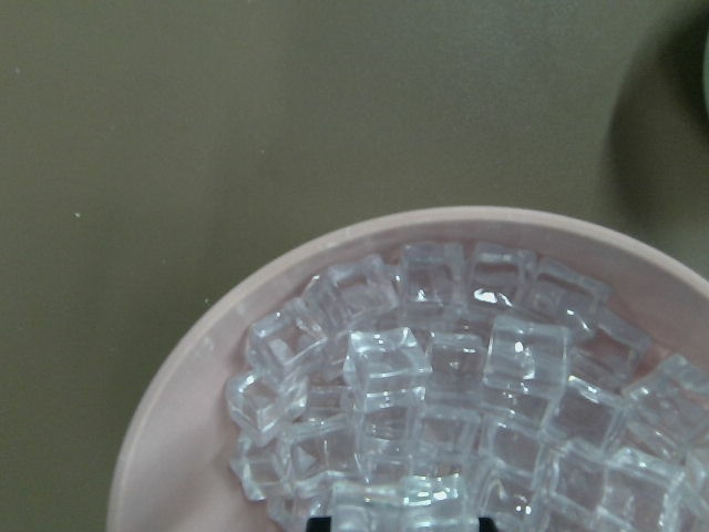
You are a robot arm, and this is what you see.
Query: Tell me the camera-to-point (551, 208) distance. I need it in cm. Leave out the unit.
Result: 22.3
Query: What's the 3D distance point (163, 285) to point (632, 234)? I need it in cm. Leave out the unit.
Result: 21.1
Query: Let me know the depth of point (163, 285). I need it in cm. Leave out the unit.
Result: 23.6
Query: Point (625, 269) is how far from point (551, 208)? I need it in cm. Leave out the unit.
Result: 8.7
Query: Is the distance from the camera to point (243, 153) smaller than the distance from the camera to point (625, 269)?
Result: no
